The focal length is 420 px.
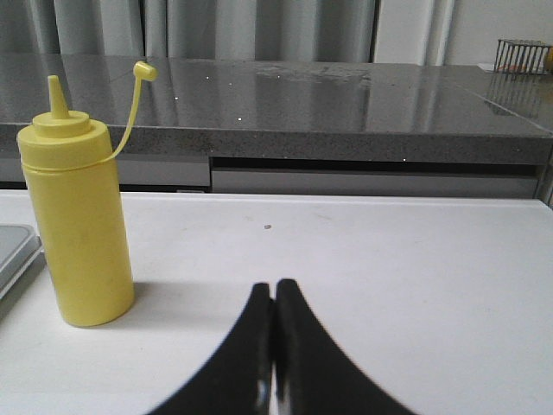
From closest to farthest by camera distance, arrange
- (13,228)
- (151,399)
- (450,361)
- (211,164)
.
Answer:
(151,399)
(450,361)
(13,228)
(211,164)

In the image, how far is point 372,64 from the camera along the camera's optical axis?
3.557 ft

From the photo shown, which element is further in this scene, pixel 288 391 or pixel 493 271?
pixel 493 271

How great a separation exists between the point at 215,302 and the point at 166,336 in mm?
57

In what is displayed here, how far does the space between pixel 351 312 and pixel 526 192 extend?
37.9 centimetres

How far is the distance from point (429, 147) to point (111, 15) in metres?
0.880

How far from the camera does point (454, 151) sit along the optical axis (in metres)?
0.564

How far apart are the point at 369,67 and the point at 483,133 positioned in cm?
51.6

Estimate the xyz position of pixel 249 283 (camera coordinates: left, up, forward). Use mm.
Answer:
(24, -84, 420)

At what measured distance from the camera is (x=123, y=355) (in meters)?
0.334

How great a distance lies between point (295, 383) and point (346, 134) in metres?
0.507

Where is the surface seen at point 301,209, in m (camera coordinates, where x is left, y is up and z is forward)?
(-0.037, -0.016, 0.562)

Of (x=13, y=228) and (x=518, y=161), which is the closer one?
(x=13, y=228)

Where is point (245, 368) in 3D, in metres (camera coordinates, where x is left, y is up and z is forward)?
(0.005, -0.029, 0.074)

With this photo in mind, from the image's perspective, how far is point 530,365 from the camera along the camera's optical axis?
0.332 meters

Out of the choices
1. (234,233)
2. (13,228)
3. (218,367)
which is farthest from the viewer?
(234,233)

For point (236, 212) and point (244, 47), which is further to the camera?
point (244, 47)

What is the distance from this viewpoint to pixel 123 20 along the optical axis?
3.502 ft

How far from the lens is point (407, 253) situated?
47.2 cm

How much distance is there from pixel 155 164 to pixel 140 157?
0.88 inches

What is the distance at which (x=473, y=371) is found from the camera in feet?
1.070

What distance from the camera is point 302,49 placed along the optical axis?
112.7 cm

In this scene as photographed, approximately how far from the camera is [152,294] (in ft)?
1.316
